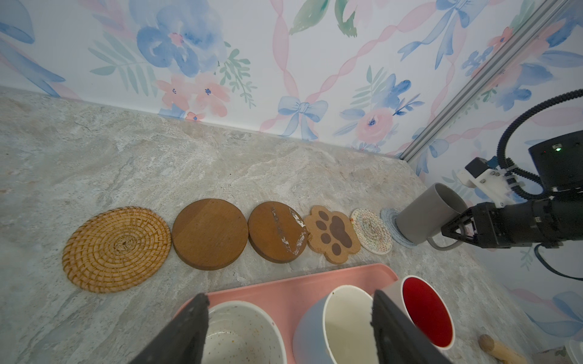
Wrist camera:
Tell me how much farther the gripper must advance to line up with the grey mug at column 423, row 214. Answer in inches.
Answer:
11.7 inches.
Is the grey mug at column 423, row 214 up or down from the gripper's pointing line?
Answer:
Down.
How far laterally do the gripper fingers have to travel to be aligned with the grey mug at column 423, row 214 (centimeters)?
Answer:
28.8 centimeters right.
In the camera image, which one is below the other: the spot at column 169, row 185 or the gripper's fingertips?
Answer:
The gripper's fingertips.
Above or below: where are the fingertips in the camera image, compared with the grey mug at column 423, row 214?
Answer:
Below.
